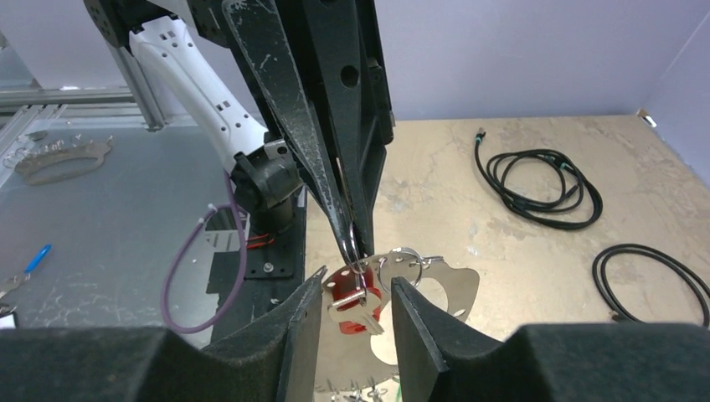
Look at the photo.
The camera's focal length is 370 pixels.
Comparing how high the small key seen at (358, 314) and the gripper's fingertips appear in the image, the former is lower.
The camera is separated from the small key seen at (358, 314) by 170 mm.
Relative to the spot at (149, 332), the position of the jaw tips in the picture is higher.
